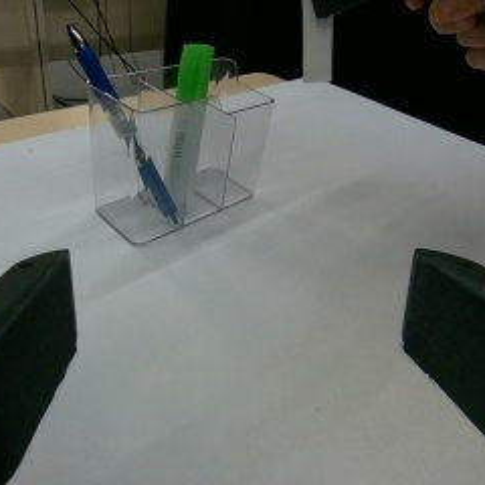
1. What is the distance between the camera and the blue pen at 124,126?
26.7cm
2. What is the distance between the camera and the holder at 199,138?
29.3cm
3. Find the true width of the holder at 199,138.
13.1cm
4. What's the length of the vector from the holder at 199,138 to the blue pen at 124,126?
5.2cm
